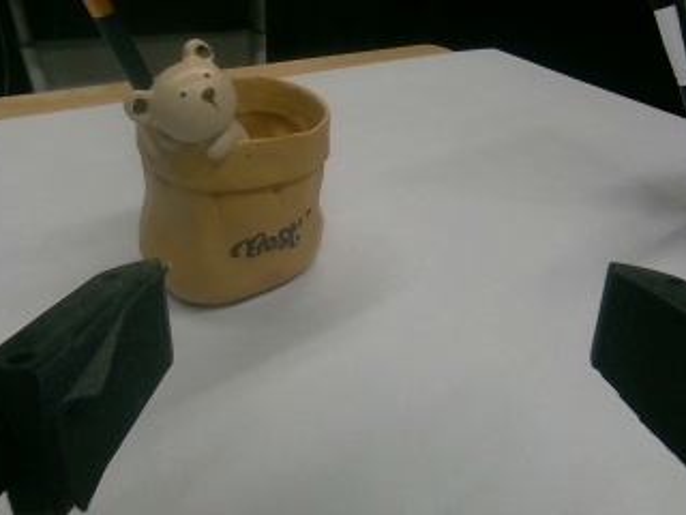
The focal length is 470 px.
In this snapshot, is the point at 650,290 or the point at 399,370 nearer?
the point at 650,290

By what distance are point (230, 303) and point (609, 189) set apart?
286 millimetres

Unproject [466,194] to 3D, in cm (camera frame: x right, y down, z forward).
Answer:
(8.2, -4.2, 31.2)

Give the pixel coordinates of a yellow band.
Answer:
(99,7)

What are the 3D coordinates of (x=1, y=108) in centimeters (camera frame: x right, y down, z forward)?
(-28.2, -12.3, 37.7)

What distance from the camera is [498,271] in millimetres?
249

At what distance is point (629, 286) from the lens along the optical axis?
0.275 ft

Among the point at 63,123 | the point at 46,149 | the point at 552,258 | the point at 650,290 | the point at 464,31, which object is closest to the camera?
the point at 650,290

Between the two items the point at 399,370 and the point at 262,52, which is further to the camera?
the point at 262,52

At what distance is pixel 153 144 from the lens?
16.4cm

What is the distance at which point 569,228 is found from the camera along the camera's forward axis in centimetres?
29.3

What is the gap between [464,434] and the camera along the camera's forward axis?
6.74 inches

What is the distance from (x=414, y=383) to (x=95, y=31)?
1677mm

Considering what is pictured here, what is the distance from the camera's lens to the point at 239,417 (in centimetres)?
16.7

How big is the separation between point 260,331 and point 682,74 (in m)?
0.27

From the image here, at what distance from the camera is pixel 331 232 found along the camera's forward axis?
0.852 feet

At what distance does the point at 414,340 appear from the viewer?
0.20 m

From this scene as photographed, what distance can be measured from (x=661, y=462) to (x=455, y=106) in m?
0.35
